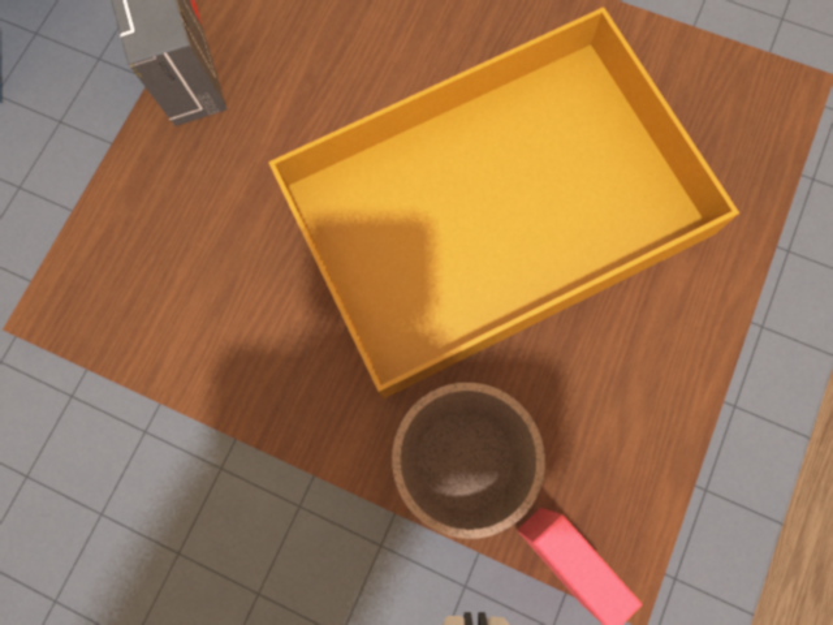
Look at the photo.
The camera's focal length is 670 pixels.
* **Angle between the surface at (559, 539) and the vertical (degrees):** 90
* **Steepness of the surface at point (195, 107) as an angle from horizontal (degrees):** 90
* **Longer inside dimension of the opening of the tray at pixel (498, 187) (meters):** 0.17
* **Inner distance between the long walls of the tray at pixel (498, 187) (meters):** 0.12
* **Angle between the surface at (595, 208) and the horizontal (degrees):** 0
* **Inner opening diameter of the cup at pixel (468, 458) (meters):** 0.05
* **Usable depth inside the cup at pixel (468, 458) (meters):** 0.04
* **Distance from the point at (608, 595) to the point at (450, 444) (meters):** 0.09
